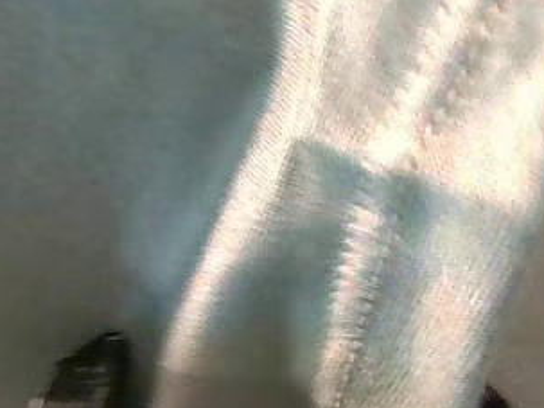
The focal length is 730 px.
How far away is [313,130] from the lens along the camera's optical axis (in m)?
0.080

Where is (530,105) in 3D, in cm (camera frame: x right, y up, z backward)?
(2.4, 0.9, -7.3)

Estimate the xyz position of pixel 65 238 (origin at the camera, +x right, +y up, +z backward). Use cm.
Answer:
(-2.7, -0.4, -9.2)

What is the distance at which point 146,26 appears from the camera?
8.7cm

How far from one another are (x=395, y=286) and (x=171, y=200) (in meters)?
0.031

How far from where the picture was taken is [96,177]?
90mm

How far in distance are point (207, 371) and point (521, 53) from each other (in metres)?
0.049

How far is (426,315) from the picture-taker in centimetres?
7.5

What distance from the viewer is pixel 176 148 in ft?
0.297

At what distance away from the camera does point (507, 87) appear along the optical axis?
74 millimetres

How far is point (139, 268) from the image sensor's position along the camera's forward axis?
0.094 m

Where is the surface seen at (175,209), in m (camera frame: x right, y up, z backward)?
(-0.012, -0.001, -0.092)

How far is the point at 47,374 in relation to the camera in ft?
0.319

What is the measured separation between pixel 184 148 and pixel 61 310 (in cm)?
2.8

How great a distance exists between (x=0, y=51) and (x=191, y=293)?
0.118 ft

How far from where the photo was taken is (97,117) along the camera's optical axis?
8.8 cm

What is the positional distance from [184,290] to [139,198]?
13mm

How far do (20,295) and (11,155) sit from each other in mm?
19
